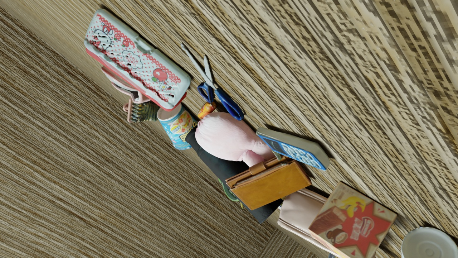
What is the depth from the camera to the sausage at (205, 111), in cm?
67.6
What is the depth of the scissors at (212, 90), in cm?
51.8
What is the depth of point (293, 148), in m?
0.48
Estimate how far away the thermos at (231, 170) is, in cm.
70.7
